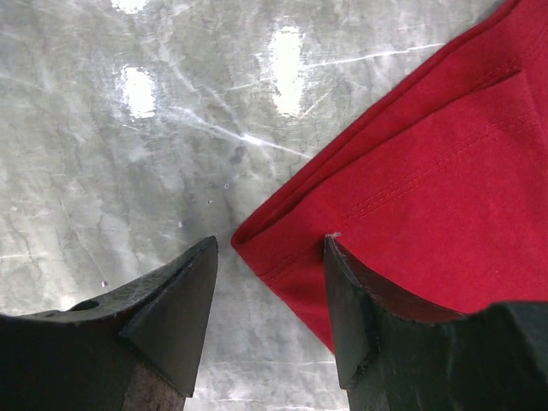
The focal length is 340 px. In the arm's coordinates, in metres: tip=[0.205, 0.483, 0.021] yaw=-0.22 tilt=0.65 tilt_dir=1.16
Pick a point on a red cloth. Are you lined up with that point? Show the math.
Red cloth: pixel (431, 187)
Where the gripper would land if lowered vertically: (268, 242)
Error right in the picture ≈ 0.077 m
Error up in the picture ≈ 0.023 m
Picture right, in the arm's axes = (cos(yaw), sin(yaw)) = (cos(-0.22), sin(-0.22)) = (0.976, -0.218)
Picture up, in the arm's axes = (-sin(yaw), cos(yaw)) = (0.218, 0.976)
Move = error right × picture right + error up × picture up = 0.077 × (0.976, -0.218) + 0.023 × (0.218, 0.976) = (0.080, 0.006) m
New position = tip + move = (0.205, 0.483) + (0.080, 0.006) = (0.285, 0.489) m
Distance to move = √(0.080² + 0.006²) = 0.080 m
Lined up (within 0.02 m)? 0.080 ≥ 0.02, so no
